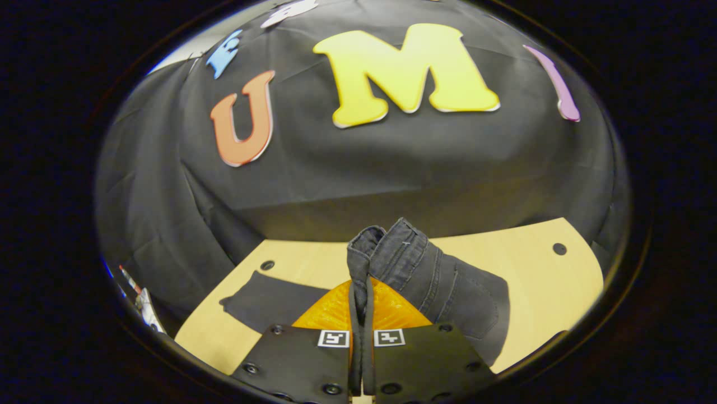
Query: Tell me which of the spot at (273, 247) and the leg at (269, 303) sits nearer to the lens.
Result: It's the leg at (269, 303).
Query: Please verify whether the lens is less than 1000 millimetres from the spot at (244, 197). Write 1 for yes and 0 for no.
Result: 1
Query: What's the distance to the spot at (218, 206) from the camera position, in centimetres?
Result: Estimated at 58.3 centimetres.
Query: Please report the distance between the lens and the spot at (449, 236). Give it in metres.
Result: Roughly 0.467 metres from the viewpoint.
